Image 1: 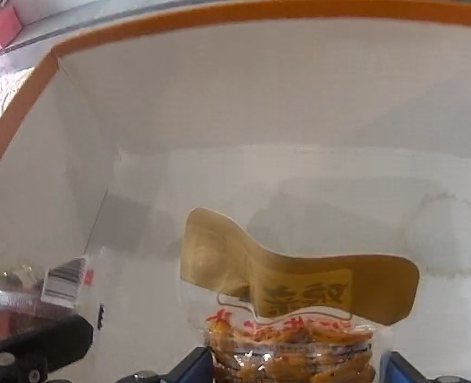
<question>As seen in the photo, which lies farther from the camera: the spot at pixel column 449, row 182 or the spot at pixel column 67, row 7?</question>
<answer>The spot at pixel column 67, row 7</answer>
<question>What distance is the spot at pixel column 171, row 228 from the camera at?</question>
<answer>10 in</answer>
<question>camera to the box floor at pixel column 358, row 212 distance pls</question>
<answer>9 in</answer>
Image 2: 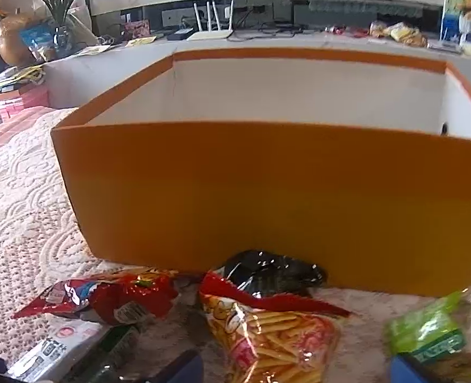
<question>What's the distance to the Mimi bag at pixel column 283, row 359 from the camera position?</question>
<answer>6 in</answer>
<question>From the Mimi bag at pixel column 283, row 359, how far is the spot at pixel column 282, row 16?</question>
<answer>75 in</answer>
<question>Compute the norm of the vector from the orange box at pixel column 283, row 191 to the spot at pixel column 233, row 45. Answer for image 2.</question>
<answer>62 in</answer>
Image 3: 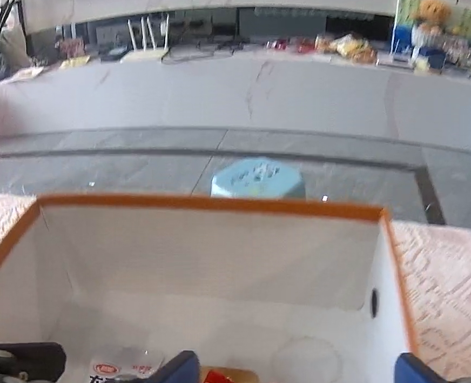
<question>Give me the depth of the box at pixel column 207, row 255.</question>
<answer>13 in</answer>
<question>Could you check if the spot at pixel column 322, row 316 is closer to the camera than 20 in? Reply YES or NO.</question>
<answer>YES</answer>
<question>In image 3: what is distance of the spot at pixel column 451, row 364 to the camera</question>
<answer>11 in</answer>
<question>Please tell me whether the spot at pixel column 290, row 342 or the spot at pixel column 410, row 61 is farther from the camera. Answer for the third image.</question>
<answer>The spot at pixel column 410, row 61</answer>
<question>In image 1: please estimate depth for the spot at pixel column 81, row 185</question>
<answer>10 in</answer>
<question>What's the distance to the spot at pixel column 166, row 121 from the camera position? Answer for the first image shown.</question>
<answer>11 in</answer>
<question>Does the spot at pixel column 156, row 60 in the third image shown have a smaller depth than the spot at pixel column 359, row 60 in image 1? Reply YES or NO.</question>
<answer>NO</answer>
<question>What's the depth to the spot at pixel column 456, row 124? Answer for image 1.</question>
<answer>8 in</answer>
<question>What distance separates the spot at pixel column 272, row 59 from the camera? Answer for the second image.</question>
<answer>16 in</answer>
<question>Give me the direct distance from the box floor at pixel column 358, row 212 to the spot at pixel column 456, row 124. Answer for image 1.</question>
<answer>3 in</answer>
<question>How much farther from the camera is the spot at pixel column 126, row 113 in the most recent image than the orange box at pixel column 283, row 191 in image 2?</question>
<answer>59 in</answer>
